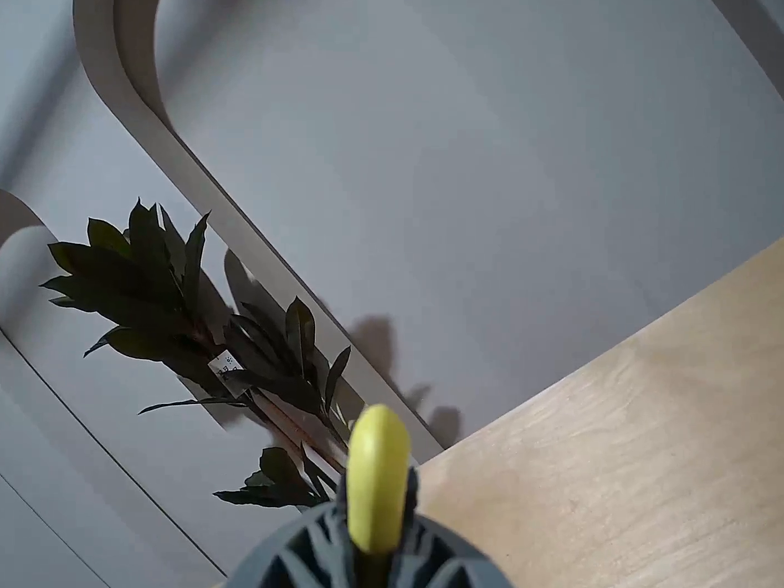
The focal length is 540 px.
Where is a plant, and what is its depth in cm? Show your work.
Pixel: (138, 277)
Edge pixels: (99, 220), (307, 448)
Size in the image = √((307 - 99)² + (448 - 220)²) = 309 px
Real size ≈ 85.8 cm
Depth = focal length · real size / size in the image = 540 · 85.8 / 309 = 149.9 cm
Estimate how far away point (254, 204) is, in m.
1.69
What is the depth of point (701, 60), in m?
1.06
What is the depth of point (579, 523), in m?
0.29
